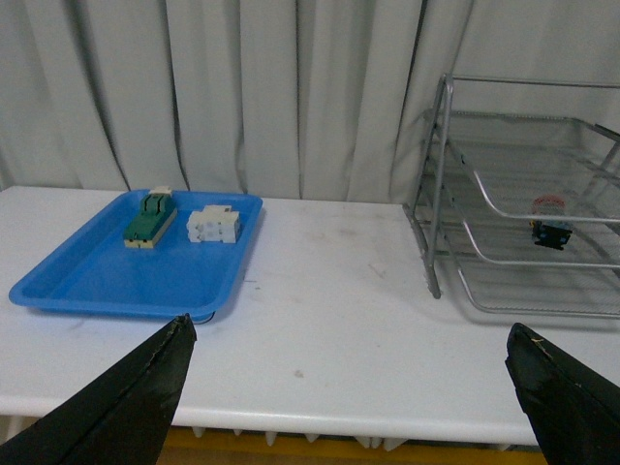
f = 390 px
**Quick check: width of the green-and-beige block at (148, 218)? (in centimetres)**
Around 5.7 cm

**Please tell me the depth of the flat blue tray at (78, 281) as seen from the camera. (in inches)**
Around 20.9 in

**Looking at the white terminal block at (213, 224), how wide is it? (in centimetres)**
Around 8.3 cm

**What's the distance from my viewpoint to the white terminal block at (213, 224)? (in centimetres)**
Around 60.9 cm

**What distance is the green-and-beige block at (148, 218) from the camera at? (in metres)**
Around 0.639 m

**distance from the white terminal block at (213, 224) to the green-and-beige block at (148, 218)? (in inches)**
Around 4.7 in

